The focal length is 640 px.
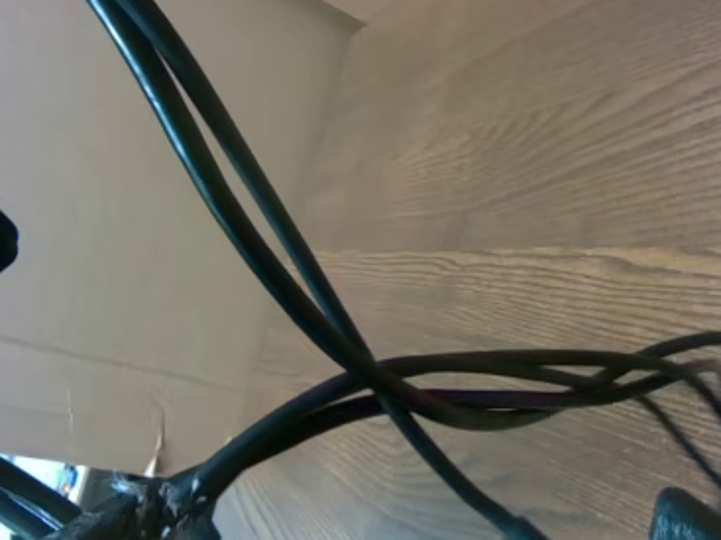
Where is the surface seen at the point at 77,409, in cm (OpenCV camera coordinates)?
(-39.1, 19.5, 92.3)

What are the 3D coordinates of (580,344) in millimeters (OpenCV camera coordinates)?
(144, 49, 405)

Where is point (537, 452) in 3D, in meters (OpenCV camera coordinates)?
(0.118, 0.121, 0.411)

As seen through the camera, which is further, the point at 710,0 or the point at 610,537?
the point at 710,0

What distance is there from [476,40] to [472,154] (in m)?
0.14

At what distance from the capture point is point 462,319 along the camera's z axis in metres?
0.54

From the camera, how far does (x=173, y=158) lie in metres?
0.98

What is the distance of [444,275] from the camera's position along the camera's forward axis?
0.58 metres

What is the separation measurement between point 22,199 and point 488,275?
2.252ft

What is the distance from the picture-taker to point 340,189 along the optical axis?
0.90m

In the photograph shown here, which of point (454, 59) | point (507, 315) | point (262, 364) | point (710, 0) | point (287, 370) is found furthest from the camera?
point (262, 364)

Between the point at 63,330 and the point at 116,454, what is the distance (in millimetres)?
191

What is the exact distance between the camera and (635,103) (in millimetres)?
422

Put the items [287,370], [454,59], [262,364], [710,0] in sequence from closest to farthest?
[710,0] < [454,59] < [287,370] < [262,364]

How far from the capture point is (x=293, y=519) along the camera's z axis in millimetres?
728

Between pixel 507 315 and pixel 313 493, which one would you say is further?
pixel 313 493

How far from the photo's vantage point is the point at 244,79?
3.356 feet

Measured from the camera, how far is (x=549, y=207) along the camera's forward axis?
47.6 cm

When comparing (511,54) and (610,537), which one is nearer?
(610,537)

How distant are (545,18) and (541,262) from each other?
0.781ft

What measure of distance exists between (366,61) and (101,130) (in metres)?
0.39

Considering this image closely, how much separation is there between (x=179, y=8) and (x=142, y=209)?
0.30m

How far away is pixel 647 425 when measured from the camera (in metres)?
0.34
